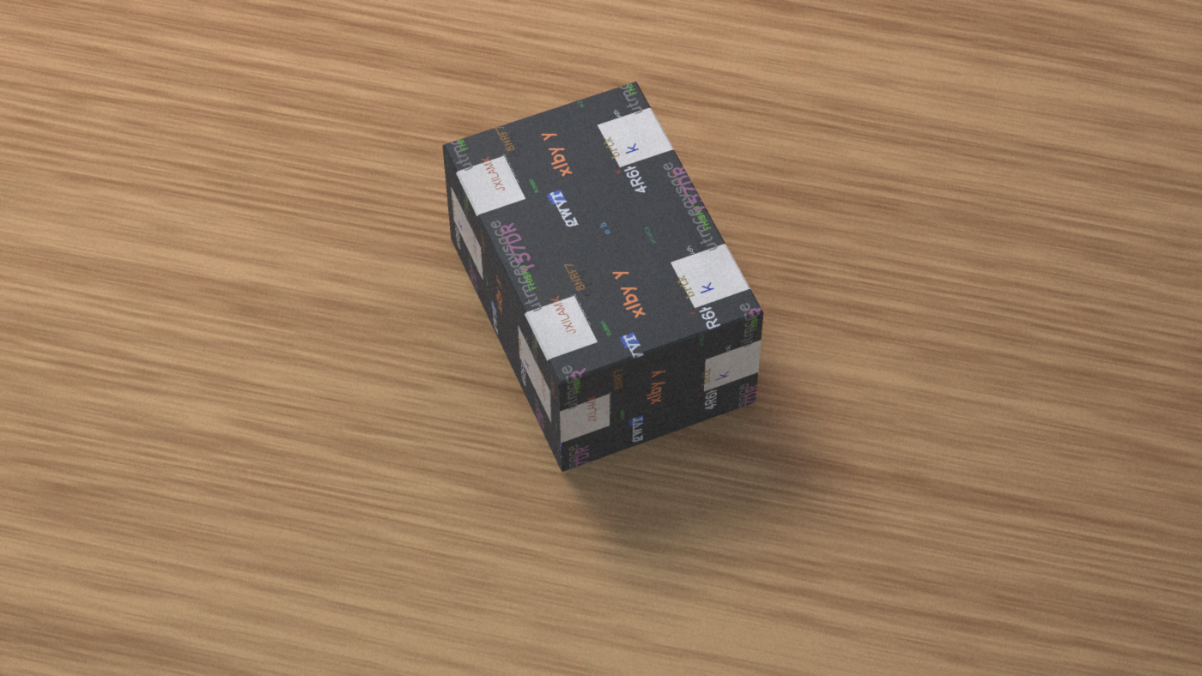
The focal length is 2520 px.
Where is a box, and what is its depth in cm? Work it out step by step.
Position in the image: (602, 274)
Edge pixels: (531, 116), (680, 429)
Size in the image = √((680 - 531)² + (429 - 116)²) = 347 px
Actual size ≈ 13.1 cm
Distance = focal length × actual size / size in the image = 2520 × 13.1 / 347 = 95.1 cm
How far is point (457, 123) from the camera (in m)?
1.031
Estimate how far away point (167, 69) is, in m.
1.048
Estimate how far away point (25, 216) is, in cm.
100.6
